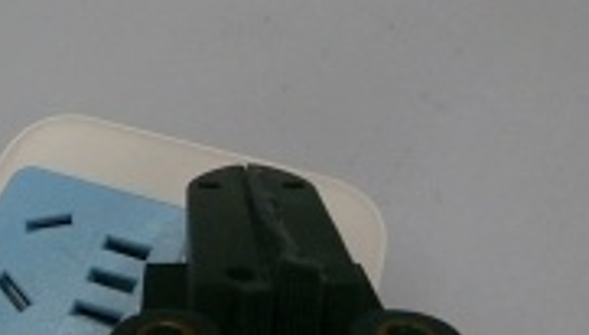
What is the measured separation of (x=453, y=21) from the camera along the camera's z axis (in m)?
0.192

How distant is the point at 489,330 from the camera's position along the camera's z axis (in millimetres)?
140

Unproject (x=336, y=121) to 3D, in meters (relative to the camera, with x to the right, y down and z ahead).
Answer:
(0.009, -0.010, 0.168)

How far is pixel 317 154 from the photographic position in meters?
0.161

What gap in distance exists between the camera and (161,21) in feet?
0.605

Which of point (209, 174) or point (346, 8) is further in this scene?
point (346, 8)

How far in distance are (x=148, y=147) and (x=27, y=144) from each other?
0.023m

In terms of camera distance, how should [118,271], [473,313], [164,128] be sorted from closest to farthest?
[118,271], [473,313], [164,128]

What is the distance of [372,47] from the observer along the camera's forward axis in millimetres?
184

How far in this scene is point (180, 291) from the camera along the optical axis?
0.282 feet

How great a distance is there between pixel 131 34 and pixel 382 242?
102 mm

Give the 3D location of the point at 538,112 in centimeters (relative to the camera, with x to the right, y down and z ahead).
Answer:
(5.6, -1.2, 17.5)

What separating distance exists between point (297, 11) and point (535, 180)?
0.073 m

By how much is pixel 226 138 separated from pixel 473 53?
6.7 cm

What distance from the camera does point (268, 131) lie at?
16.4 cm

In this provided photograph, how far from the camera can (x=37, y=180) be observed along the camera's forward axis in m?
0.122

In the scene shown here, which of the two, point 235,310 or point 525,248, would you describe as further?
point 525,248

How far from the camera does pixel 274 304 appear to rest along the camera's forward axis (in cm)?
8.0

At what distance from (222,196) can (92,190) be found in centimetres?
3.3

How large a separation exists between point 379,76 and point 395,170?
29mm

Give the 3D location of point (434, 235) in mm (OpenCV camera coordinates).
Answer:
(28, 14, 151)

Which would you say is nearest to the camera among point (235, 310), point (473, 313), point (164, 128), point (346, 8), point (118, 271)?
point (235, 310)

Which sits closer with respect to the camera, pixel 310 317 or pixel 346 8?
pixel 310 317
